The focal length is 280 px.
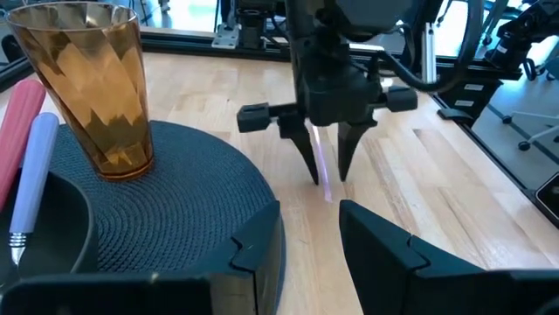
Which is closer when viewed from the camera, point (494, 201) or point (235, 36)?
point (494, 201)

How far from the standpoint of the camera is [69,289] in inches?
1.38

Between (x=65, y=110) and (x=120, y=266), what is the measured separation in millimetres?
141

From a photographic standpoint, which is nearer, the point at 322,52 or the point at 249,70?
the point at 322,52

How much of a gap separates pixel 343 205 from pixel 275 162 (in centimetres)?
25.6

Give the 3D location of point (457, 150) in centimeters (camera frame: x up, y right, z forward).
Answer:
(1.4, 25.8, 41.4)

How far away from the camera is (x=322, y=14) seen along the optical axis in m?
0.219

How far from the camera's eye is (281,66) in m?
0.597

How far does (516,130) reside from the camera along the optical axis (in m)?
2.242

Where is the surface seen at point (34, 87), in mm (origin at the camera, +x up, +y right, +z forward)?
(55, -184, 208)

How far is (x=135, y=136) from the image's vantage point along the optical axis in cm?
28.4

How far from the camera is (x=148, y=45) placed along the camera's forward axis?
59.2 cm

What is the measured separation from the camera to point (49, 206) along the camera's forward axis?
202 millimetres

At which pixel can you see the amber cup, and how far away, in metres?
(92, 83), 0.230 metres

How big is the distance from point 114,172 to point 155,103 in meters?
0.178

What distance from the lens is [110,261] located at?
0.764 feet

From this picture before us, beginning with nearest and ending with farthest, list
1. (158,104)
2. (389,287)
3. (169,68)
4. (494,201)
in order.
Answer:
1. (389,287)
2. (494,201)
3. (158,104)
4. (169,68)

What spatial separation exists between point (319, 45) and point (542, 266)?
0.302 metres
